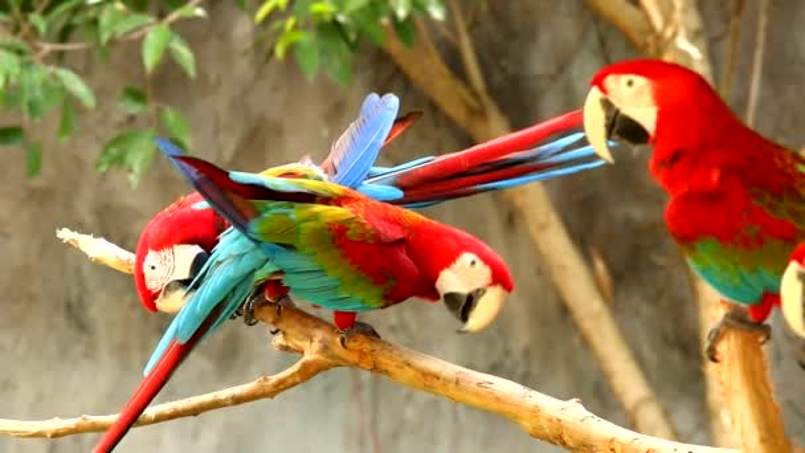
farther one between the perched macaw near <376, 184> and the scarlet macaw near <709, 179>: the perched macaw
